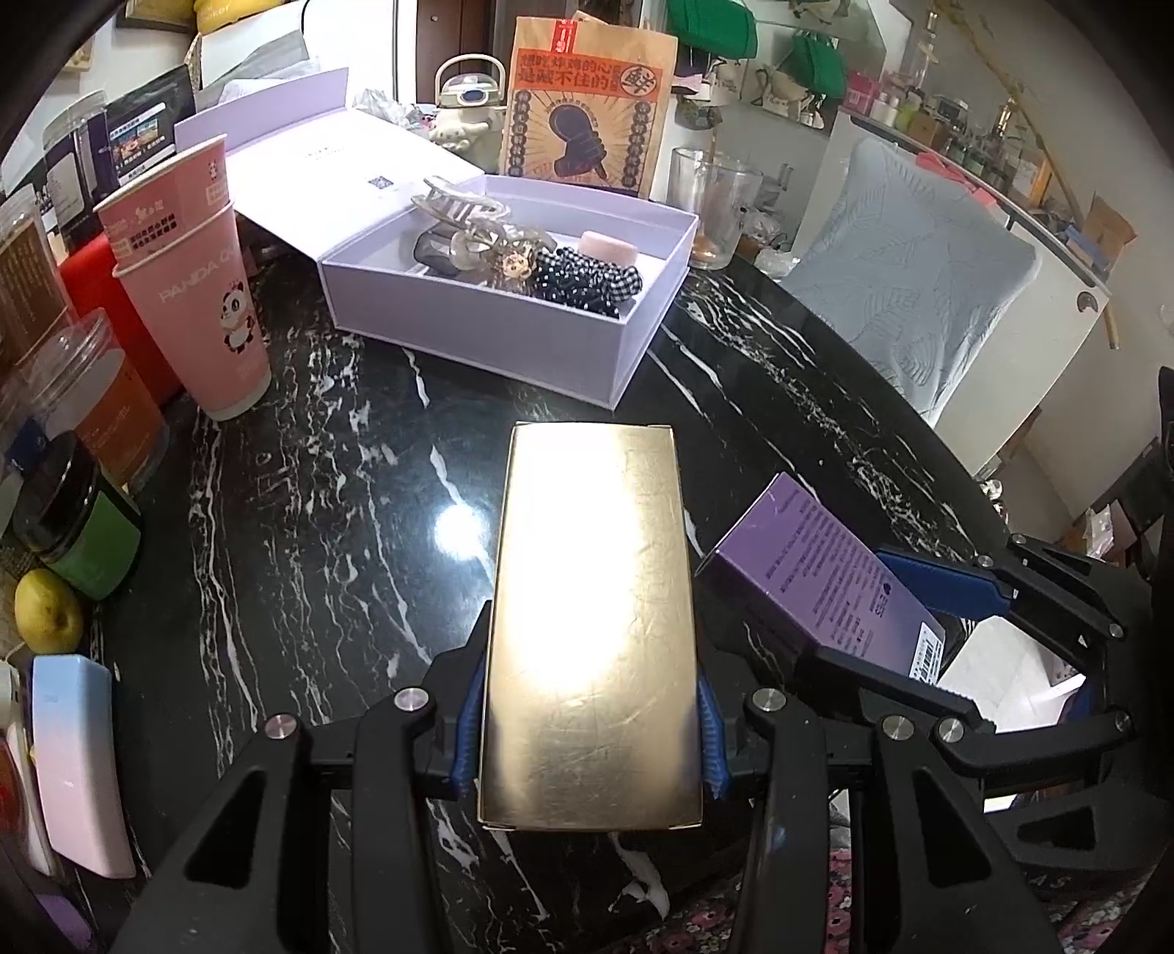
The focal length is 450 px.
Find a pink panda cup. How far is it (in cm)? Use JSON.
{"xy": [210, 352], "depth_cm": 18.7}
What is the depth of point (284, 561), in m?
0.18
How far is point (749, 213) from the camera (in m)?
0.34
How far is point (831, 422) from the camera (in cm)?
27.8
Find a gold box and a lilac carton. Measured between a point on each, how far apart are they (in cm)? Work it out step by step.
Gold box: at (588, 730), depth ≈ 8.0 cm
Lilac carton: at (789, 561), depth ≈ 12.0 cm
Difference in the image plane ≈ 6.4 cm
Depth difference = 12.0 − 8.0 = 4.0 cm
Distance = √(difference in the image plane² + depth difference²) = √(6.4² + 4.0²) = 7.5 cm
